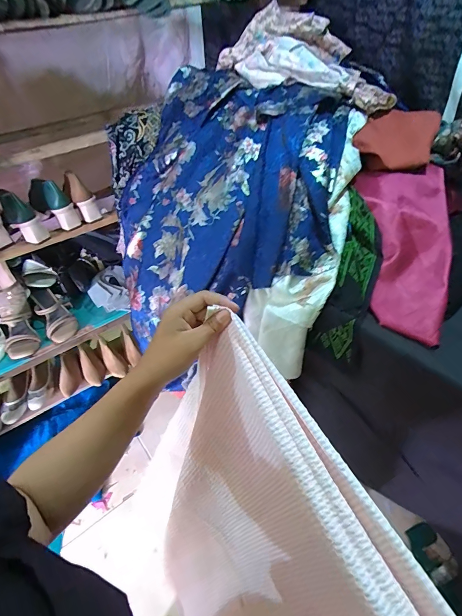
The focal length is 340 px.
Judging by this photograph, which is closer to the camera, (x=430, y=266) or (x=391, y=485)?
(x=430, y=266)

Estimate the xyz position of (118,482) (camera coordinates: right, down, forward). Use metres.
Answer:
(-0.426, 0.664, 1.300)

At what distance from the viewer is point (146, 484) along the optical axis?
4.238 ft

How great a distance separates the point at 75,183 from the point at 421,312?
0.893m

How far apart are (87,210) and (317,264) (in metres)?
0.675

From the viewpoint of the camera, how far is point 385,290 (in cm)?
63.1

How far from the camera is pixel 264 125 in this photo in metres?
0.735

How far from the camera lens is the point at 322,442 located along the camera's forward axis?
296mm

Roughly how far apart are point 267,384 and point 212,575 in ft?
1.613

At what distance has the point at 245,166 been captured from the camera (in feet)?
2.327

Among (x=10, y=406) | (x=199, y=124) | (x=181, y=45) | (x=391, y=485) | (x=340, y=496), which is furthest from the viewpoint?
(x=181, y=45)

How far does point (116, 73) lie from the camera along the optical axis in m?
1.316

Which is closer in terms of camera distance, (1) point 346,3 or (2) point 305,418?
(2) point 305,418

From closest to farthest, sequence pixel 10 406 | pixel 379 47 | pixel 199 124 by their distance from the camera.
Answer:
pixel 199 124 < pixel 379 47 < pixel 10 406

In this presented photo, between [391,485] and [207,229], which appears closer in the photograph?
[207,229]

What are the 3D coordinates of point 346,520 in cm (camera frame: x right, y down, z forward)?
(9.2, 16.9, 27.2)

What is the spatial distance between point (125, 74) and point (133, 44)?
150 mm

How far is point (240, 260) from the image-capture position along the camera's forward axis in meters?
0.689

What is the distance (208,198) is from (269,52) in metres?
0.382

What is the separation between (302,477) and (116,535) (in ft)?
3.974

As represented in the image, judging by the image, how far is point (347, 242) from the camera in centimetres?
67.6

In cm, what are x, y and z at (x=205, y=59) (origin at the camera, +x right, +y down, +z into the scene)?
(-11.0, -109.2, 150.2)

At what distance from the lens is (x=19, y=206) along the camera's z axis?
2.937ft
